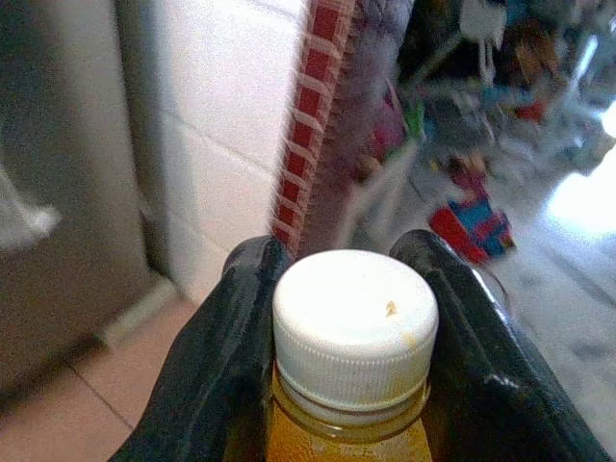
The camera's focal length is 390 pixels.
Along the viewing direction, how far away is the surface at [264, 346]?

61 mm.

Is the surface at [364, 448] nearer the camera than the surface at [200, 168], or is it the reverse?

The surface at [364, 448].

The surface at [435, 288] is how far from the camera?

70 mm.

